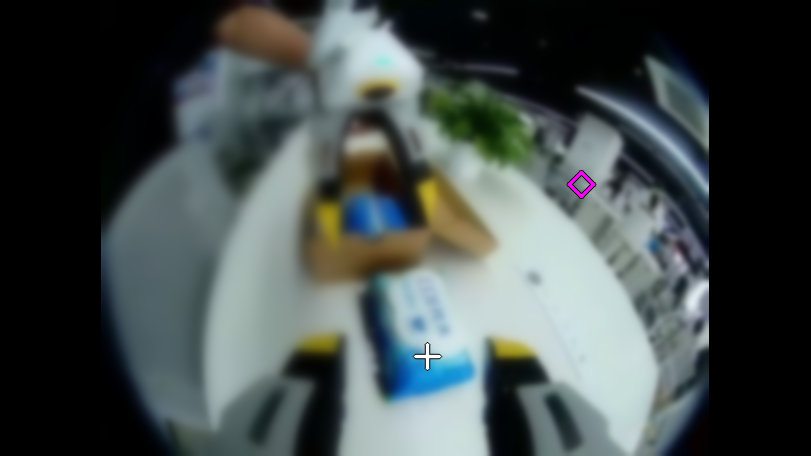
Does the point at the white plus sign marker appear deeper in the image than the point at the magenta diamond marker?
Nope.

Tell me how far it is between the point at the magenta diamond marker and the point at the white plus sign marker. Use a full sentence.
Measured point to point, the point at the magenta diamond marker and the point at the white plus sign marker are 327.6 centimetres apart.

